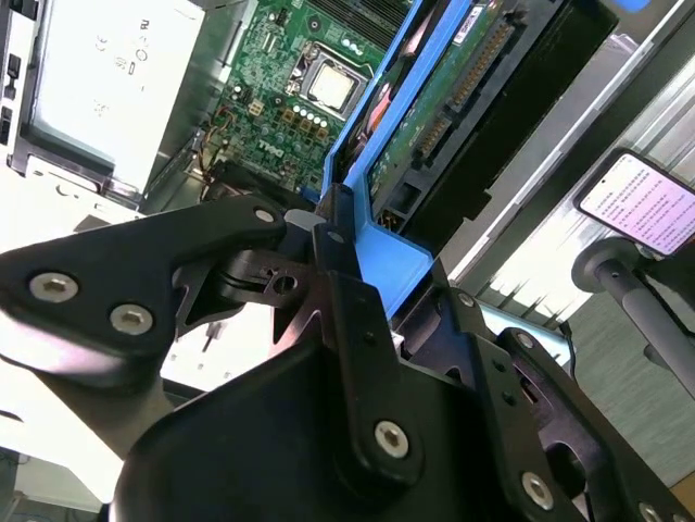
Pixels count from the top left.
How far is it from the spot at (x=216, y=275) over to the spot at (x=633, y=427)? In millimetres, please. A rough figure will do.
about 2592 mm
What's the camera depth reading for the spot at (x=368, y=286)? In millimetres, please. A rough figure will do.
about 98 mm
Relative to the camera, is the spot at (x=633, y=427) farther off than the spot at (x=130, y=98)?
yes
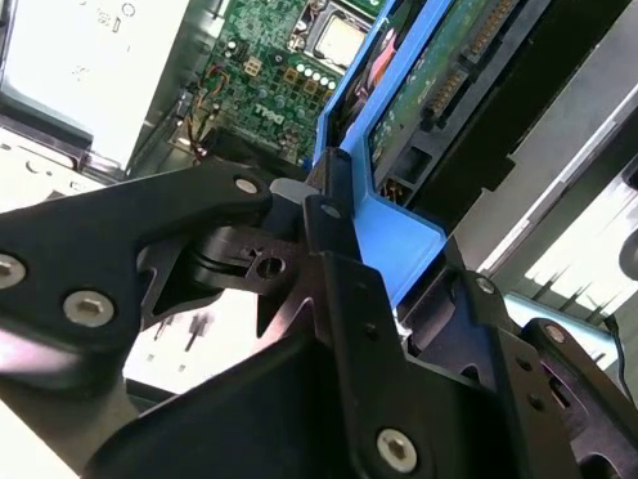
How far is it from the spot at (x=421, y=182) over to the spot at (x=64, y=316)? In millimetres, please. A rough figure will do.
about 90 mm
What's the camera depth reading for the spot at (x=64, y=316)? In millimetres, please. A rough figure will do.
about 67 mm
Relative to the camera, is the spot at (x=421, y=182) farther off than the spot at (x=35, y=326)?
yes
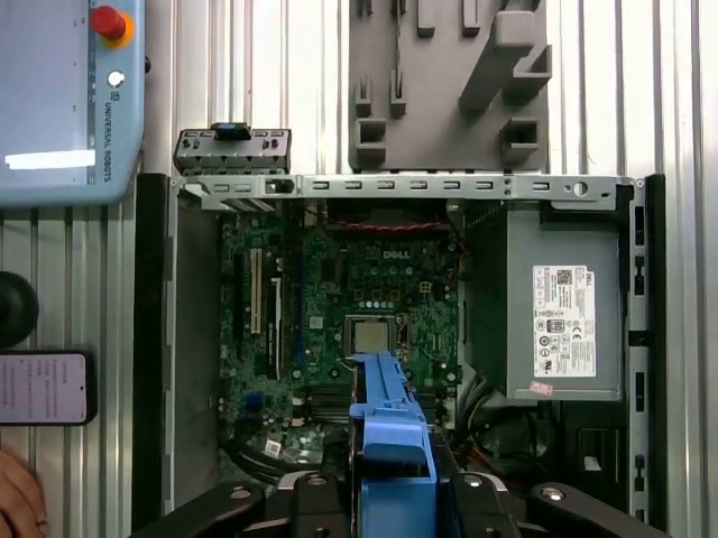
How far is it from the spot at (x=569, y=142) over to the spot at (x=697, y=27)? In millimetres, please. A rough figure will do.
about 184 mm
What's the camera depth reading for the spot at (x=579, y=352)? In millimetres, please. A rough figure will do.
about 305 mm
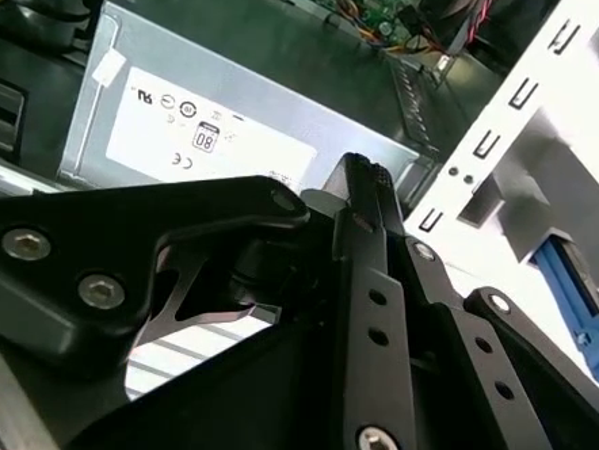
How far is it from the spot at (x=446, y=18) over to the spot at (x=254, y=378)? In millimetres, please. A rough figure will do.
about 205 mm
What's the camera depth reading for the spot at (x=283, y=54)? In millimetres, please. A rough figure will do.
about 237 mm
